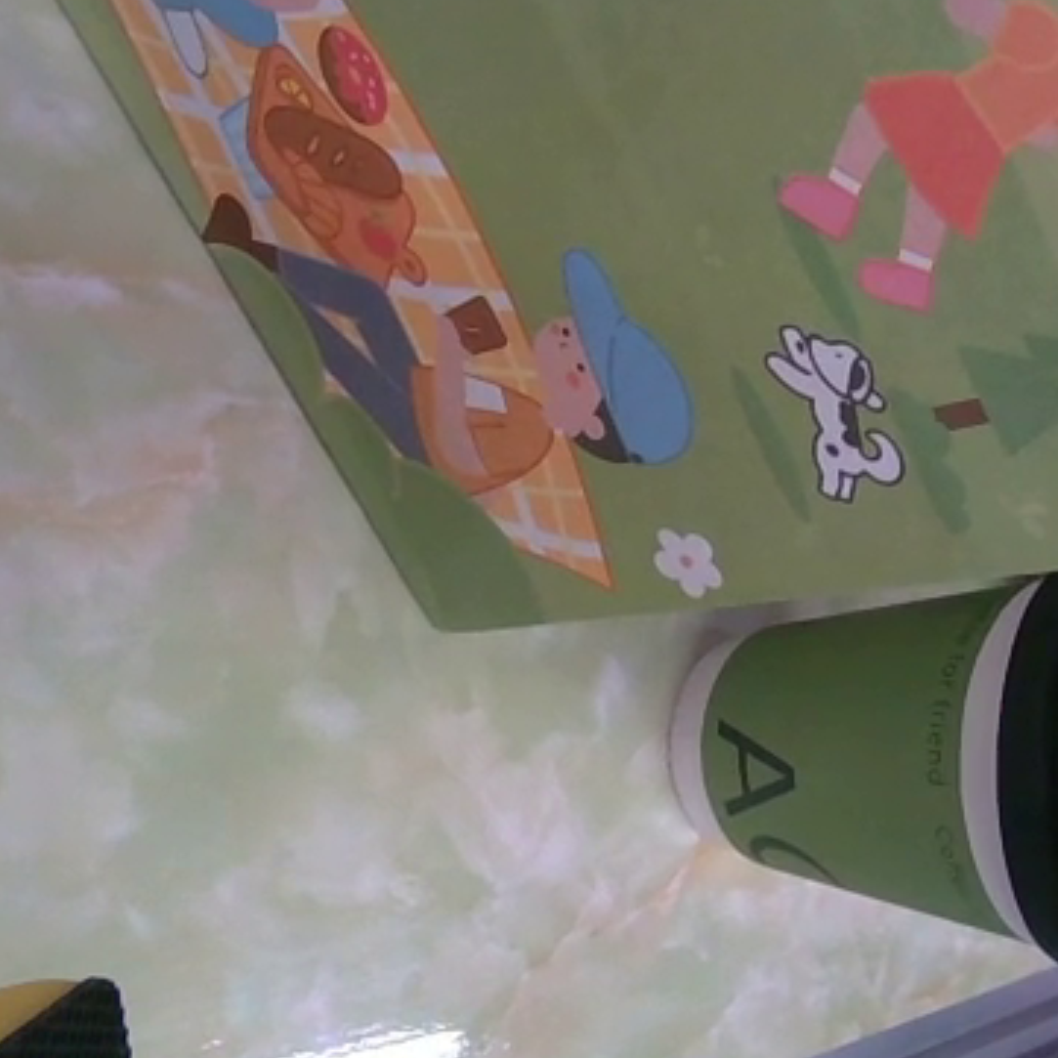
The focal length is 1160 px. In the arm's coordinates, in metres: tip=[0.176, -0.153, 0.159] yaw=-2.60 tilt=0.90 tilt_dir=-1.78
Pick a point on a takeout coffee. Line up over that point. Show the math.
Takeout coffee: at (871, 772)
Where the gripper would land: (60, 829)
Offset right in the picture ≈ 0.144 m
Offset up in the picture ≈ 0.010 m
Picture right, in the arm's axes = (cos(yaw), sin(yaw)) = (cos(-2.60), sin(-2.60)) = (-0.857, -0.516)
Picture up, in the arm's axes = (-sin(yaw), cos(yaw)) = (0.516, -0.857)
Move = offset right × picture right + offset up × picture up = 0.144 × (-0.857, -0.516) + 0.010 × (0.516, -0.857) = (-0.118, -0.083) m
Target = tip + move = (0.176, -0.153) + (-0.118, -0.083) = (0.058, -0.236) m
Length of the move = √((-0.118)² + (-0.083)²) = 0.144 m
Lined up to begin with (within 0.02 m)? 0.144 ≥ 0.02, so no
